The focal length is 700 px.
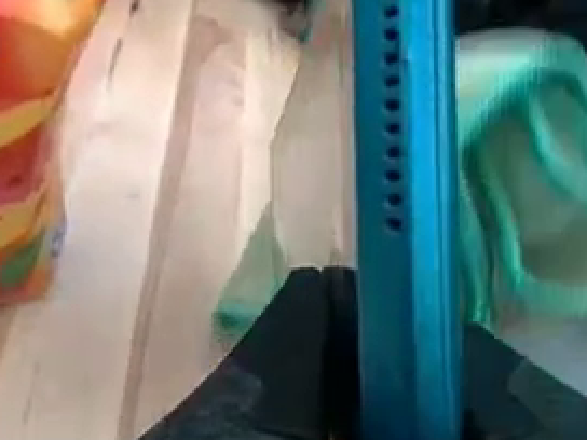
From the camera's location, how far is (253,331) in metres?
0.082

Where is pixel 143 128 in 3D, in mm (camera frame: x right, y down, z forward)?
(-88, -54, 410)

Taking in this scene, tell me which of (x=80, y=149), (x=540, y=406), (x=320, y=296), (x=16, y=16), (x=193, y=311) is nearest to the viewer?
(x=540, y=406)

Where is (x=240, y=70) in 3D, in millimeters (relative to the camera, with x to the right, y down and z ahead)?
(-37, -107, 493)

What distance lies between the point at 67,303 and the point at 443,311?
273mm

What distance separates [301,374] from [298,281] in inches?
1.21

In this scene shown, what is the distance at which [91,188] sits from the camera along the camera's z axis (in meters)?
0.363

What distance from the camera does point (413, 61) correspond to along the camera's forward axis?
6.7cm

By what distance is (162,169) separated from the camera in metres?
0.394

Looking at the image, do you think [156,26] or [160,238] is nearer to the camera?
[160,238]

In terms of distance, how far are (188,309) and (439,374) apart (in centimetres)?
27.9

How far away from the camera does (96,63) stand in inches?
17.11

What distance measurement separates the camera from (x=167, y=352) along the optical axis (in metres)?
0.315

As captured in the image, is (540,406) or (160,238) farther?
(160,238)

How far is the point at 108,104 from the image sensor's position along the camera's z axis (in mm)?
413

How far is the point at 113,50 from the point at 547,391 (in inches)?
16.82

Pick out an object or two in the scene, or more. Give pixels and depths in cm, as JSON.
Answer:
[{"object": "tablet", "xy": [402, 380], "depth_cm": 6.5}]

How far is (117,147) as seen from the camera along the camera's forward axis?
39.1 centimetres
